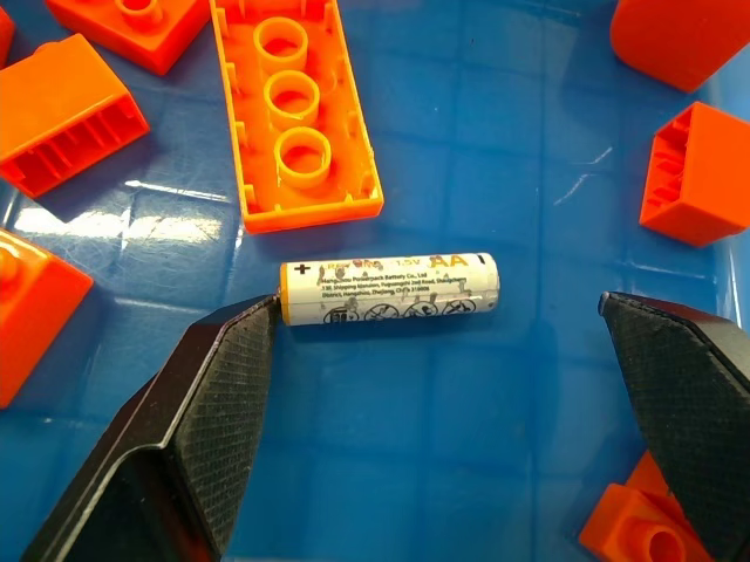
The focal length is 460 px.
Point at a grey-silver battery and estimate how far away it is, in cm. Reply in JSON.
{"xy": [391, 289], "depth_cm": 9.9}
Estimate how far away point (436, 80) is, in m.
0.132
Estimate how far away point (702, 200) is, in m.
0.114
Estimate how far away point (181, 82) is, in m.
0.119
